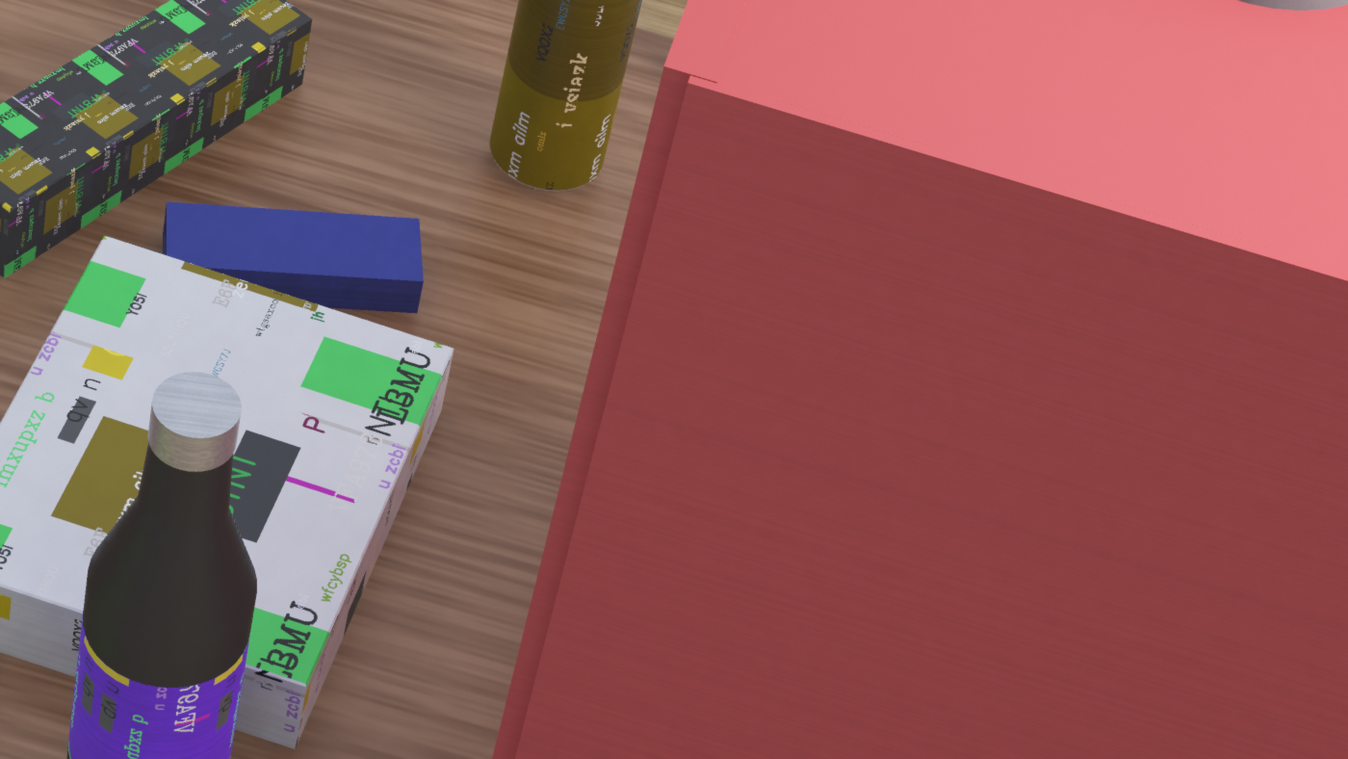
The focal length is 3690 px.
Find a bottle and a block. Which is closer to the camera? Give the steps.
Bottle: pixel (169, 594), depth ≈ 127.5 cm
Block: pixel (304, 252), depth ≈ 159.4 cm
Comparison: 127.5 < 159.4
Answer: bottle
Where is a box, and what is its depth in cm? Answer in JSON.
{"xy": [292, 468], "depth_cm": 148.1}
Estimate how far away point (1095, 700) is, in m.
1.245
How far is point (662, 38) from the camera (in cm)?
176.5
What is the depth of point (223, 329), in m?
1.525
